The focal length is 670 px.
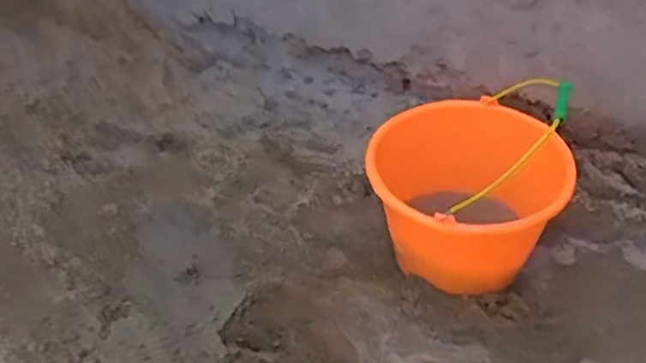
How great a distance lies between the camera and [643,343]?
3.208 feet

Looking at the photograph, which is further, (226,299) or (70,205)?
(70,205)

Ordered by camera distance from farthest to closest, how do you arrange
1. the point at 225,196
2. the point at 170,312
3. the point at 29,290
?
the point at 225,196 > the point at 29,290 > the point at 170,312

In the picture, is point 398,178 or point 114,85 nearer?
point 398,178

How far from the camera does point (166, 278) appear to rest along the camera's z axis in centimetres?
106.8

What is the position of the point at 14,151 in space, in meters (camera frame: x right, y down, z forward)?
(-0.641, -0.061, 1.399)

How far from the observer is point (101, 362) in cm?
93.8

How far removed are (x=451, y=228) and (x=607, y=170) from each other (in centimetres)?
42.8

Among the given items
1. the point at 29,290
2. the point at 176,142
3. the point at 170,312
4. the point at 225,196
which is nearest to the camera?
the point at 170,312

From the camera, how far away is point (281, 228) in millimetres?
1181

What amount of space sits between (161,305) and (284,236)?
0.837 ft

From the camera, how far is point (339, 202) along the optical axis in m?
1.225

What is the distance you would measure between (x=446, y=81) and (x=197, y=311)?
23.30 inches

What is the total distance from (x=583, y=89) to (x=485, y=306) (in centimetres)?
39.3

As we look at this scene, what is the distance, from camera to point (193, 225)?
120.3cm

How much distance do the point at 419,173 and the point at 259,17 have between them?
0.511 meters

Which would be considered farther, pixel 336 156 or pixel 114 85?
pixel 114 85

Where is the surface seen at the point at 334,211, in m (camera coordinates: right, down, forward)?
(0.021, 0.055, 1.209)

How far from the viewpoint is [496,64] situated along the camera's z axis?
1141 millimetres

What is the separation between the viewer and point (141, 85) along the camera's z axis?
4.733ft

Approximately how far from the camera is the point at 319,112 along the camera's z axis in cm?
133.7

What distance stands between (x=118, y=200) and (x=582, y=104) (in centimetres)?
84.2

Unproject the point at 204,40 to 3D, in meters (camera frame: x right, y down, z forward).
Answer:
(-0.252, -0.299, 1.429)
